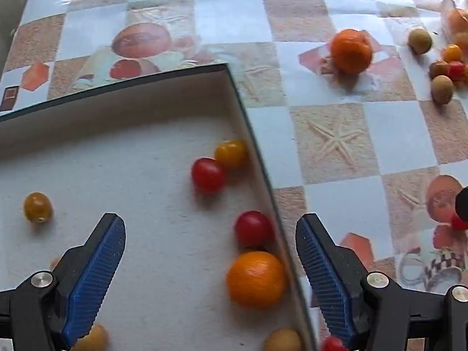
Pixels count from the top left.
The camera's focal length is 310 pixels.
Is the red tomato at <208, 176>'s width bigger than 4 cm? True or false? False.
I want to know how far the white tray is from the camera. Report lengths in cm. 21.4 cm.
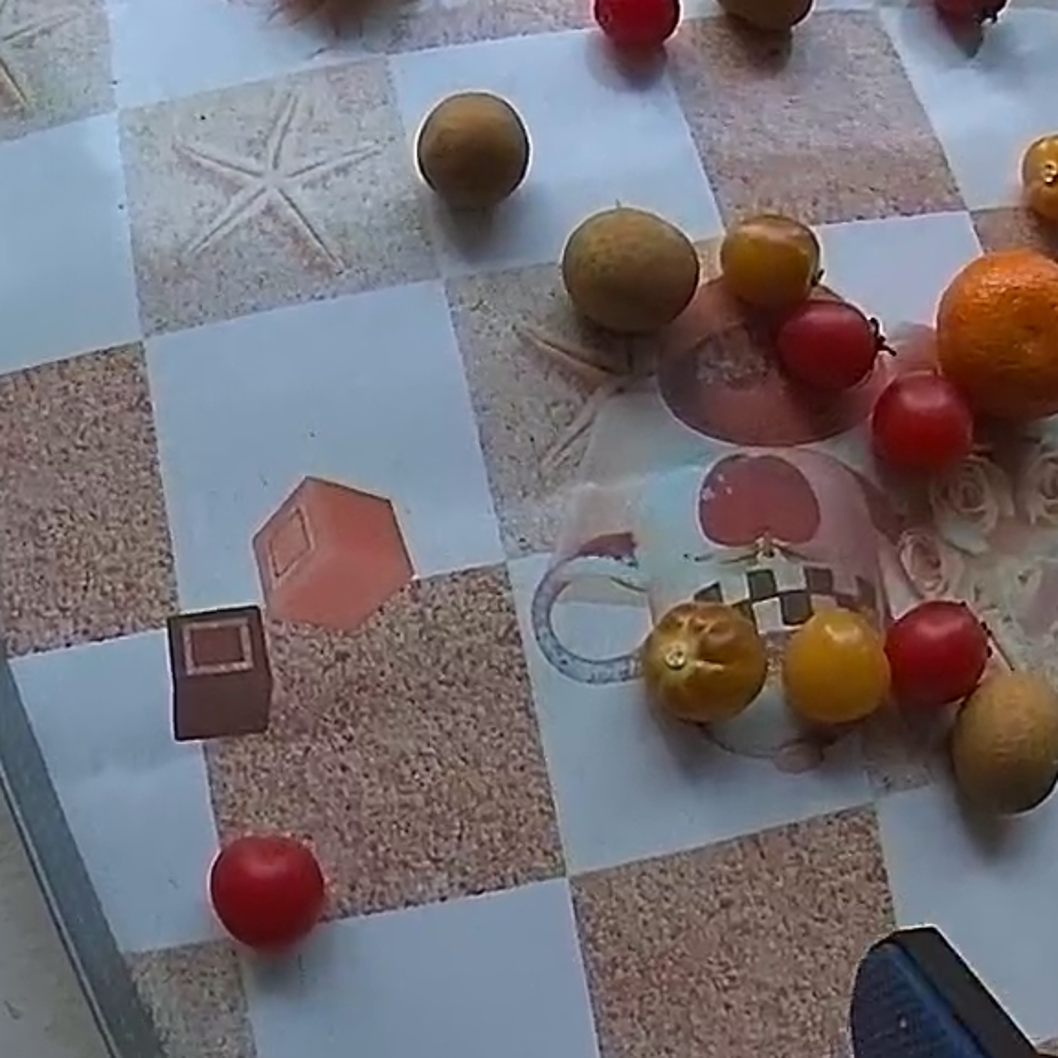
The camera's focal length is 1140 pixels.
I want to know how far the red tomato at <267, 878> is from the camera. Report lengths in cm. 20.0 cm.
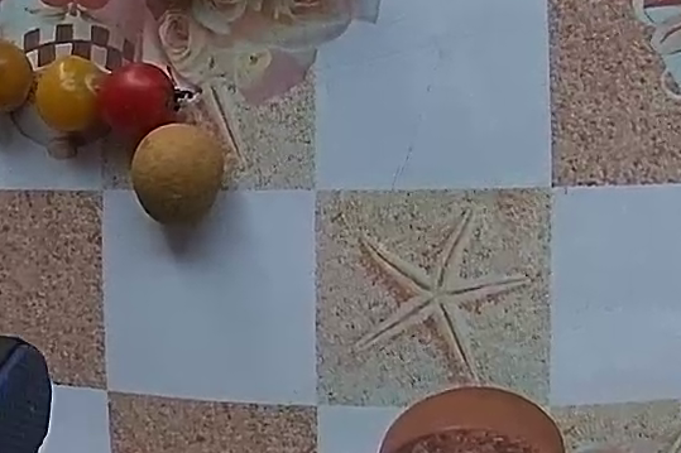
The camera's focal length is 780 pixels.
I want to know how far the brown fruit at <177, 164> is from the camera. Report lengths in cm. 20.0 cm.
